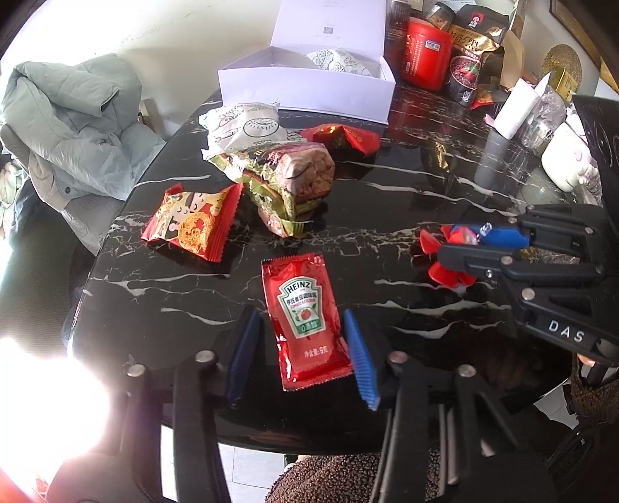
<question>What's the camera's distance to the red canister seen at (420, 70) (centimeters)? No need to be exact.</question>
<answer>~35 centimeters</answer>
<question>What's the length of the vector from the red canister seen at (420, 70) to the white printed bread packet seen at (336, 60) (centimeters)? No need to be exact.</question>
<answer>~21 centimeters</answer>
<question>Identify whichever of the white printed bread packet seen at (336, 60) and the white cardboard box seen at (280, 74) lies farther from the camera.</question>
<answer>The white printed bread packet</answer>
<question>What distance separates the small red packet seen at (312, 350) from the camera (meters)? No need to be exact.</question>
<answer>~0.11 meters</answer>
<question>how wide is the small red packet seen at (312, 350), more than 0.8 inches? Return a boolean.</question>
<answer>True</answer>
